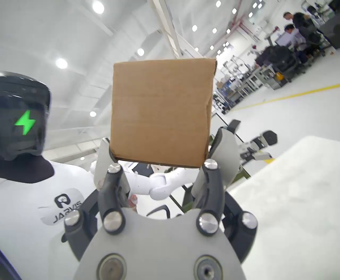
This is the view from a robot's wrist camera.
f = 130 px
How far is the counter at (292, 201) from me, looking through this camera?
35 cm.
Are the camera and the carton at (161, 110) separated by more than 20 cm?
No.
Give me the range from the camera to the surface at (241, 94).
486 cm.
How far is the carton at (161, 110) from the counter at (292, 201)?
52 cm.
